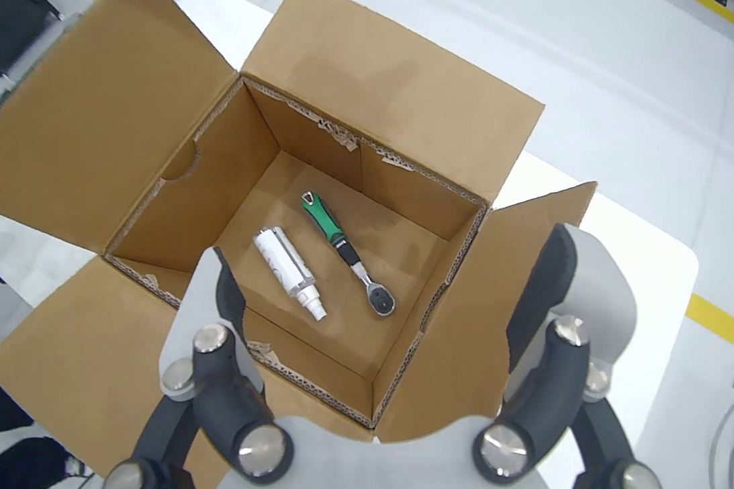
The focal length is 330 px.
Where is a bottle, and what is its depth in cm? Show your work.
Pixel: (287, 269)
Edge pixels: (263, 229), (322, 318)
Span in the image = √((322 − 263)² + (318 − 229)²) = 107 px
Physical span ≈ 13.8 cm
Distance = focal length × physical span / span in the image = 330 × 13.8 / 107 = 42.6 cm
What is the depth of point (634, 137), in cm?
132.1
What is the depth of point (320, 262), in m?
0.459
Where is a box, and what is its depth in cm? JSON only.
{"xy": [394, 82], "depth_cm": 33.2}
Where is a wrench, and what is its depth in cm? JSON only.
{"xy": [345, 250], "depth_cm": 43.7}
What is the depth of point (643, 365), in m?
0.449
